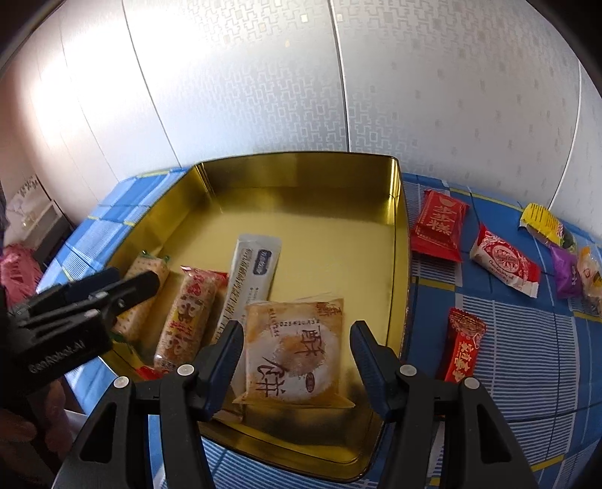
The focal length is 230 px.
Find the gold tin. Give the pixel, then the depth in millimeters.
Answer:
(301, 169), 270 millimeters

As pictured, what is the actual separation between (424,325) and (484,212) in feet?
0.607

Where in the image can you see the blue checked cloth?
[508, 331]

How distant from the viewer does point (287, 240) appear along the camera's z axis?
235 mm

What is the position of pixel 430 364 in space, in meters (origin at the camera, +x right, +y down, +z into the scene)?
(0.097, 0.074, 0.135)

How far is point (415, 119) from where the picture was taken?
24.8cm

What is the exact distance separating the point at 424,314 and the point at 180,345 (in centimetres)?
19.0

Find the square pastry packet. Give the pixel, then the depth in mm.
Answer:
(297,357), 134 mm

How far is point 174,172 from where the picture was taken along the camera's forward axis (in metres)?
0.433

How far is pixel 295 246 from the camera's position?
229mm

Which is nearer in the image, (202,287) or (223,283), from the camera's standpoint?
(202,287)

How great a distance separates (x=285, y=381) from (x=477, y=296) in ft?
0.575

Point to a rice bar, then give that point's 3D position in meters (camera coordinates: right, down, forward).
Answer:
[188, 312], at (-0.085, 0.040, 0.164)

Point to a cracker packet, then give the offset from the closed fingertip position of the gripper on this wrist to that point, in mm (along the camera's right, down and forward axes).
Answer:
(137, 315), offset (-152, 13, 47)

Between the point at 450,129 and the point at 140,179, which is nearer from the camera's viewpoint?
the point at 450,129

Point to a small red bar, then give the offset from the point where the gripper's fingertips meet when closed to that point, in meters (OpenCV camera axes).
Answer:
[463,346], offset (0.114, 0.022, -0.008)

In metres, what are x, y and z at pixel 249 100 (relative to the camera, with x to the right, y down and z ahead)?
(-0.078, -0.266, 0.307)

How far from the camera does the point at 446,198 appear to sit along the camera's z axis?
217 millimetres

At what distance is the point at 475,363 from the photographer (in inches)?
4.86

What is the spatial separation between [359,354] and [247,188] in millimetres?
283

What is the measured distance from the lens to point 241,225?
0.866ft

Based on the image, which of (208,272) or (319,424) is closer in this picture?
(319,424)

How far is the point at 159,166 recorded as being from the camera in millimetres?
493
